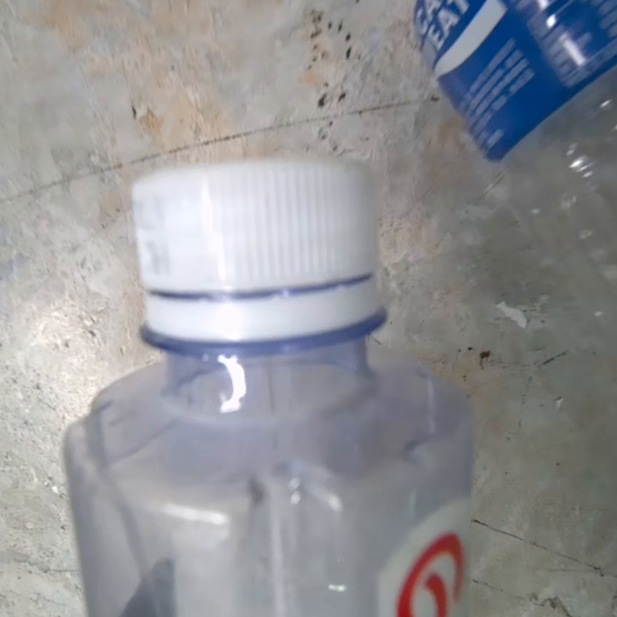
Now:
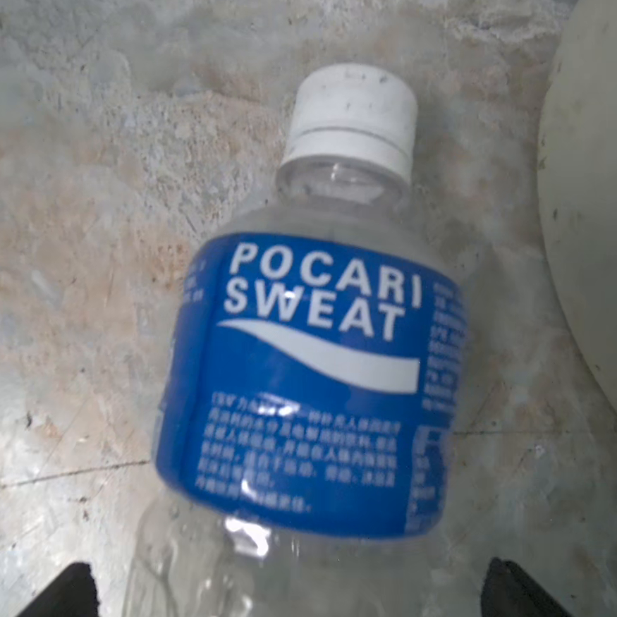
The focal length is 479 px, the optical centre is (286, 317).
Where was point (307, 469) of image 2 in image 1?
moved
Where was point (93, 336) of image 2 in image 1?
[178, 38]
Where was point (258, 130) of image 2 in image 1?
out of view
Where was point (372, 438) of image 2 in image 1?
moved
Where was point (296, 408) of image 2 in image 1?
moved
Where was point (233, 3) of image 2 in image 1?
out of view
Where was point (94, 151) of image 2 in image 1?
out of view
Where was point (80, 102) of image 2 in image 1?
out of view
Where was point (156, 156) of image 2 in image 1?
out of view
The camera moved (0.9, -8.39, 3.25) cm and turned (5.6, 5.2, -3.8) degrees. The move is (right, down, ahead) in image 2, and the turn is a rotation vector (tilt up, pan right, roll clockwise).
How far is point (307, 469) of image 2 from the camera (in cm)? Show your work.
Match in image 1: it moved, so can't triangulate
Estimated depth: about 7.7 cm
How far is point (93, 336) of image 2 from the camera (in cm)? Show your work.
Match in image 1: (178, 38)
Lens distortion: small, but non-square pixels can throw off triangulation
Estimated depth: about 14.2 cm
